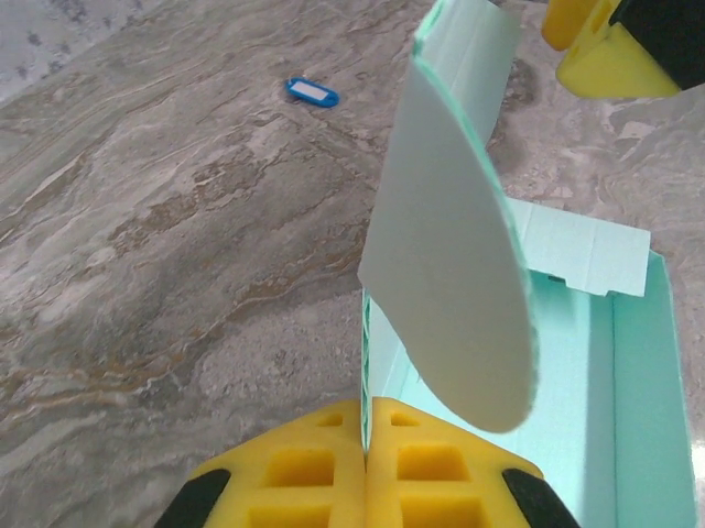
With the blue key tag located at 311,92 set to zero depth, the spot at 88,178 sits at -60 mm.
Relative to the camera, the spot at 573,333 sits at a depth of 218 mm.
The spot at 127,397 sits 209 mm from the camera.
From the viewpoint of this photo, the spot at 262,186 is 302 mm away.
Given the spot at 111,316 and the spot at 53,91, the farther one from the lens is the spot at 53,91.
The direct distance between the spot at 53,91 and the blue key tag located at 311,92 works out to 229 mm.
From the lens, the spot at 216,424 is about 201 mm away.
